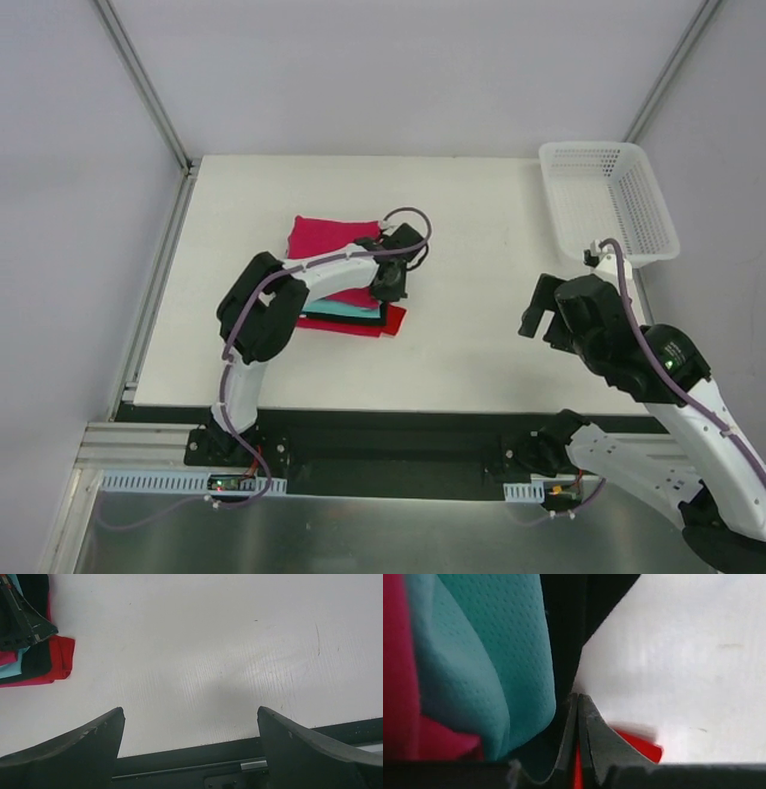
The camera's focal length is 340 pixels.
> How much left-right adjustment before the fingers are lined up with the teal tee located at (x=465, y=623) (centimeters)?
Roughly 3.1 cm left for the teal tee located at (x=465, y=623).
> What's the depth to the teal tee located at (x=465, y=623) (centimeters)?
Maybe 9.7 cm.
